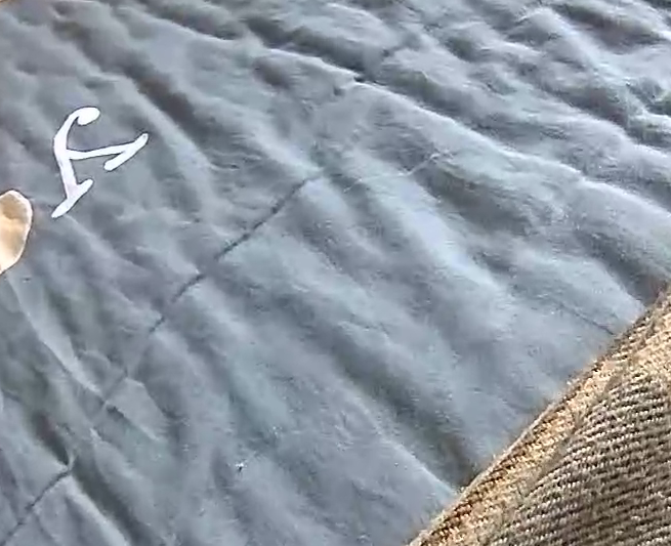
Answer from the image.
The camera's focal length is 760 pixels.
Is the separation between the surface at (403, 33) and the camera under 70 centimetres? yes
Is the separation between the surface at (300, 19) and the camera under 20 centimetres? no
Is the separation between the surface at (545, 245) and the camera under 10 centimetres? no
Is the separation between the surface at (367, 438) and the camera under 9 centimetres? no
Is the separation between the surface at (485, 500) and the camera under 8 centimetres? no
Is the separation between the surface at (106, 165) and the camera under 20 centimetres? no
